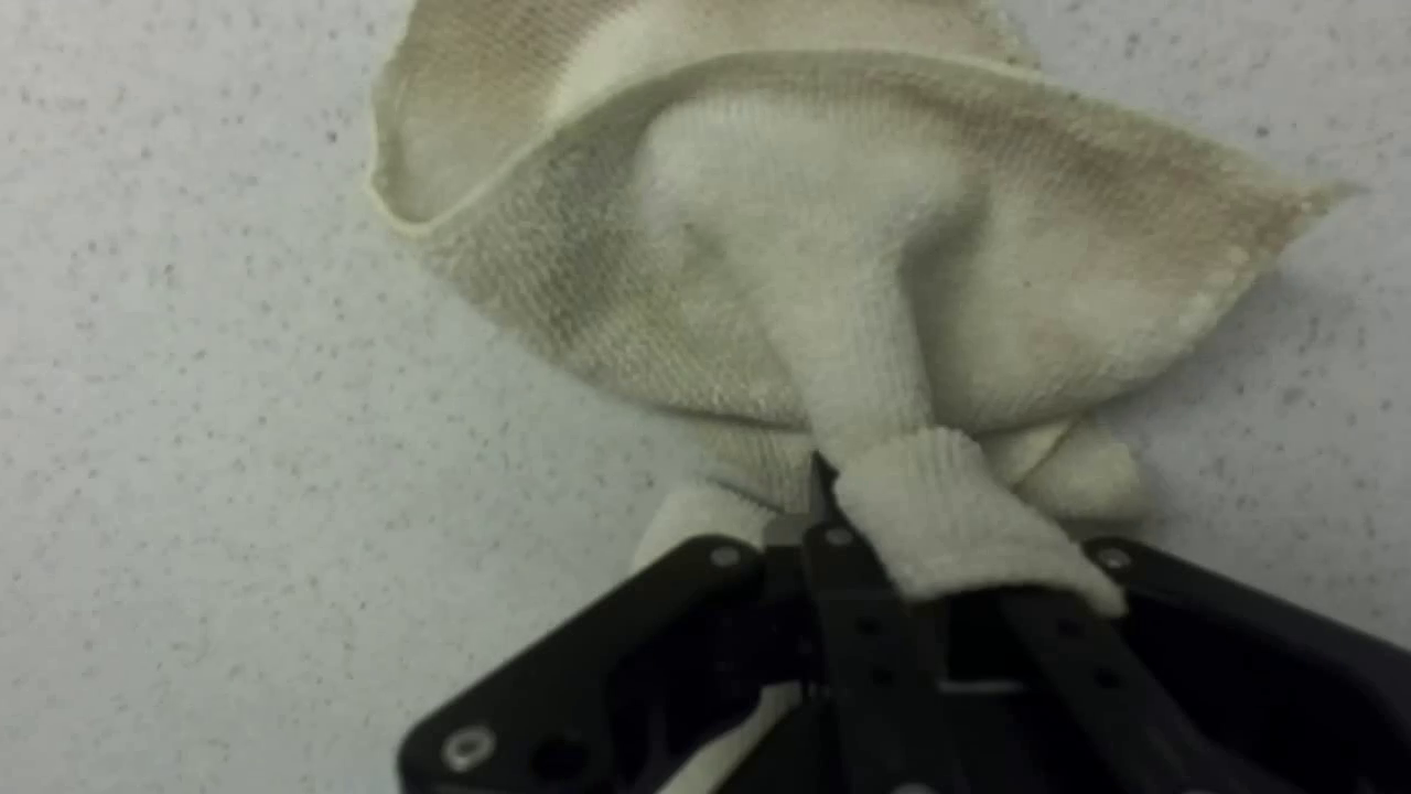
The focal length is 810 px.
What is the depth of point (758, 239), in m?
0.157
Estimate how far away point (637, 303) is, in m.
0.174
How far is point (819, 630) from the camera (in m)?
0.098
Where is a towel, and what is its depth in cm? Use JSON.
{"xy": [850, 244], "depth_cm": 15.5}
